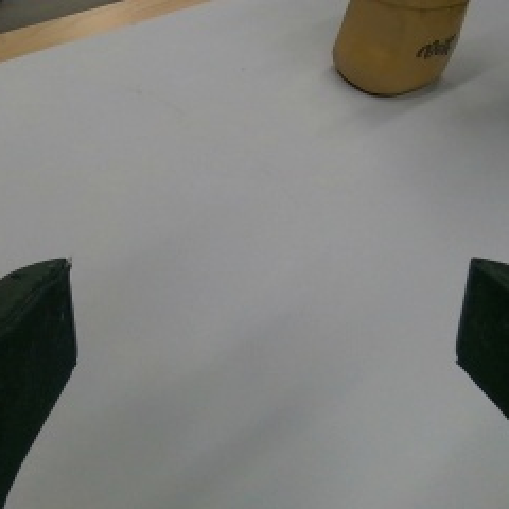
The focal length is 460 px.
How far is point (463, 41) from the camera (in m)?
0.382
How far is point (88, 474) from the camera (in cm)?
16.7
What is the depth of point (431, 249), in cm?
23.6
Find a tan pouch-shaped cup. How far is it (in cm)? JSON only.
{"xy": [397, 37], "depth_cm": 29.4}
